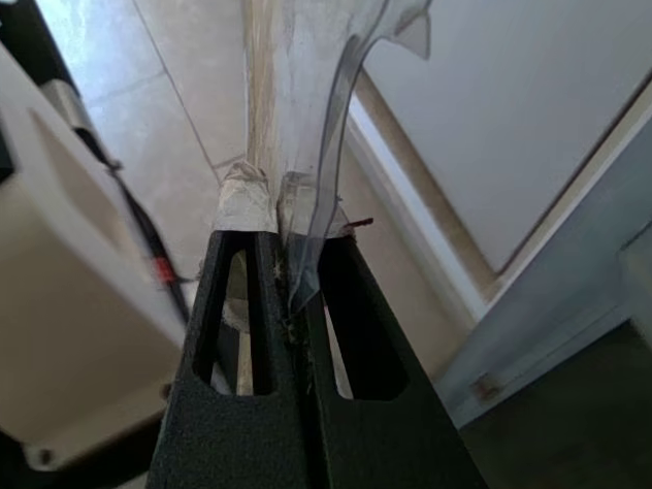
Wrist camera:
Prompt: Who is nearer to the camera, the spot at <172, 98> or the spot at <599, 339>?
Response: the spot at <599, 339>

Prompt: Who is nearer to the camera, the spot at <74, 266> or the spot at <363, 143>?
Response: the spot at <74, 266>

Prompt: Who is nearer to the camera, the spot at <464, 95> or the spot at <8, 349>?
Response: the spot at <8, 349>

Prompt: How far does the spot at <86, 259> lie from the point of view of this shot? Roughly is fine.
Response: 11 in

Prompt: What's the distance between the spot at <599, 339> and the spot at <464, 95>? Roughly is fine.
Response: 23 in

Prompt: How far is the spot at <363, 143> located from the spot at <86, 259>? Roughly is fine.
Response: 46 in

